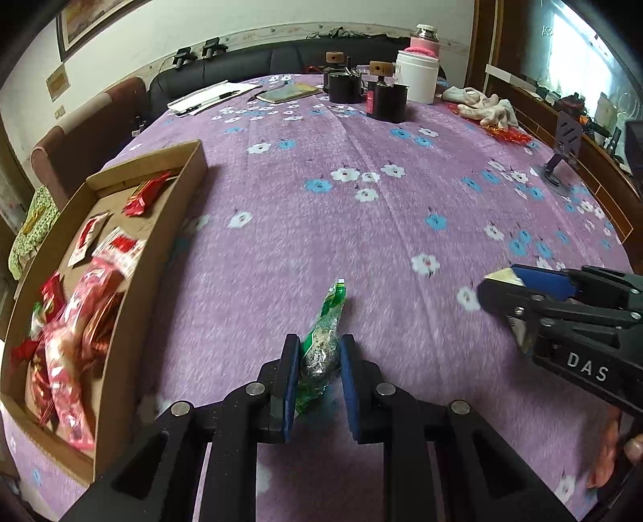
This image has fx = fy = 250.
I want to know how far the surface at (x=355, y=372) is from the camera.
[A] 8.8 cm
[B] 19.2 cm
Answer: A
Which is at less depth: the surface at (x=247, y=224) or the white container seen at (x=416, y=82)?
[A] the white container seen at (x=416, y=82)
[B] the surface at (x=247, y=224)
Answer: B
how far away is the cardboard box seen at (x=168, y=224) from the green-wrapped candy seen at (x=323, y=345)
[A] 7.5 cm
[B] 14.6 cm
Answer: B
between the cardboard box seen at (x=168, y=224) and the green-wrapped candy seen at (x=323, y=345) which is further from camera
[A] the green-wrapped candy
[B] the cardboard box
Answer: B
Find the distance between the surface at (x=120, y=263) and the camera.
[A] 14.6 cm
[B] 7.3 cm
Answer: A
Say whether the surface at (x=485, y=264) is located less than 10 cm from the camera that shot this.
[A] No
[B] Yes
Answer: A
